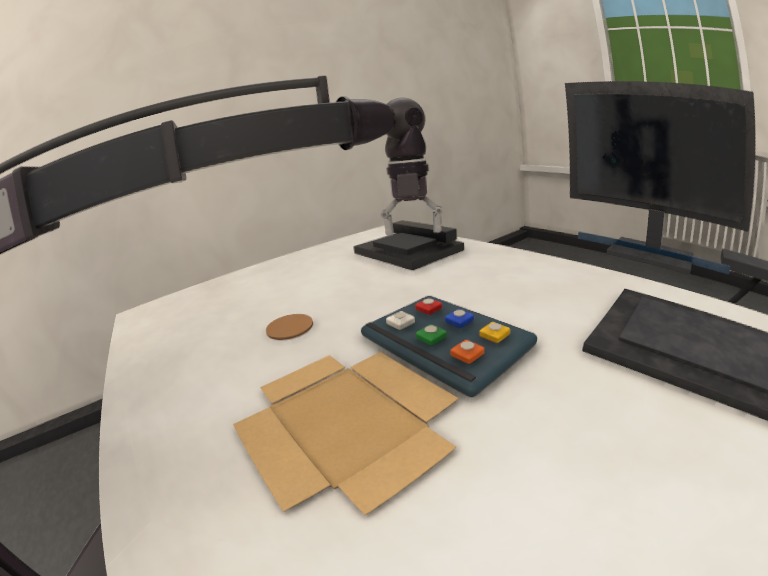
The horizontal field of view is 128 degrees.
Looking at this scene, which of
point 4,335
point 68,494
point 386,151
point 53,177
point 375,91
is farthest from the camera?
point 375,91

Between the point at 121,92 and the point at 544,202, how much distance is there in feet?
12.934

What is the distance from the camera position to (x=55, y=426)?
48.15 inches

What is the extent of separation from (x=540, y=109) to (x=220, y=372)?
12.684ft

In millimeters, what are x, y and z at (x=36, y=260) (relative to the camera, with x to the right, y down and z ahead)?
(-1822, -144, 1134)

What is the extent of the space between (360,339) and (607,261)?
3.111m

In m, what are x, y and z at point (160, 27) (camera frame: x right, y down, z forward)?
(-1.228, -1.432, 1.212)

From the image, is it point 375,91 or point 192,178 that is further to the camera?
point 375,91

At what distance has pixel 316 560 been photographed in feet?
0.794

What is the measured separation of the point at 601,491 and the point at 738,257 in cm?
99.0

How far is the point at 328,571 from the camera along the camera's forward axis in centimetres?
23.1

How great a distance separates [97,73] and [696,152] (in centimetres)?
250.3

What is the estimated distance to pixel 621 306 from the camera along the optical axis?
55.7 centimetres

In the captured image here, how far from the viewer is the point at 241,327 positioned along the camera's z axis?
704mm

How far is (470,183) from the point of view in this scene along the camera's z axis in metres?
3.046

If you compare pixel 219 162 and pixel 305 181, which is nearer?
pixel 219 162

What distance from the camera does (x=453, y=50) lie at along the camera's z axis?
2.521m

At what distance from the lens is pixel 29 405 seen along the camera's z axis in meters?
1.166

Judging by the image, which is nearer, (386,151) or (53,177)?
(53,177)

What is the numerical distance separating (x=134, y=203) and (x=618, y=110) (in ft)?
6.975

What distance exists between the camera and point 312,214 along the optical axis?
2.154 metres

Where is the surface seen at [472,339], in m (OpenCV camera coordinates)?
(0.140, 0.082, 0.527)

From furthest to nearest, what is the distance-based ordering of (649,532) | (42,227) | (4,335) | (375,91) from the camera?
(375,91)
(4,335)
(42,227)
(649,532)
